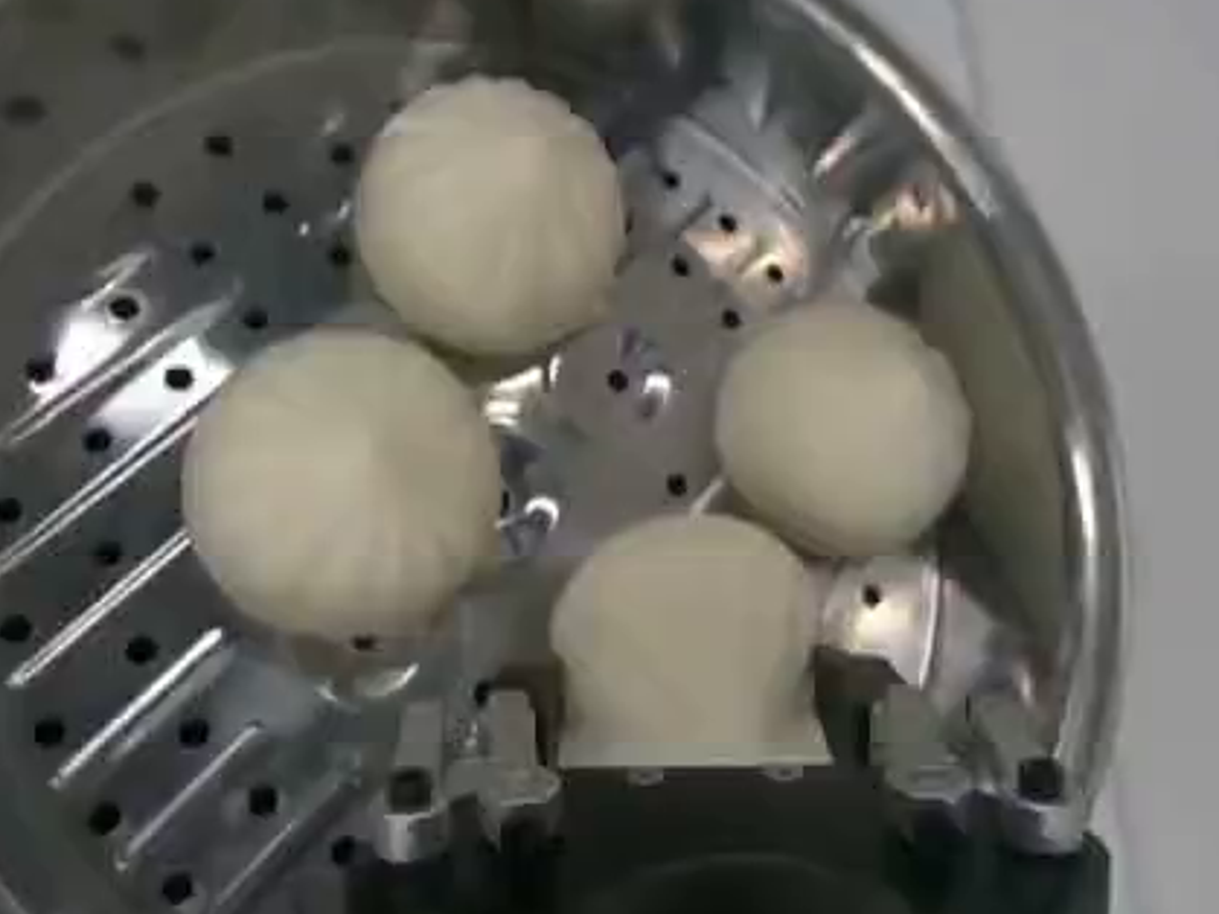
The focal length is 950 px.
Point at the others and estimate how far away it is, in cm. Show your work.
Location: (336, 478)
Endpoints: (239, 612), (447, 373)
Apparent span = √((447 − 239)² + (612 − 373)²) = 317 px
True span ≈ 7.3 cm
Distance = focal length × true span ÷ apparent span = 950 × 7.3 ÷ 317 = 21.9 cm
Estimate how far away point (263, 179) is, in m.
0.26
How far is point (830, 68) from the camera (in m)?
0.26
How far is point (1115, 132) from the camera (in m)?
0.49
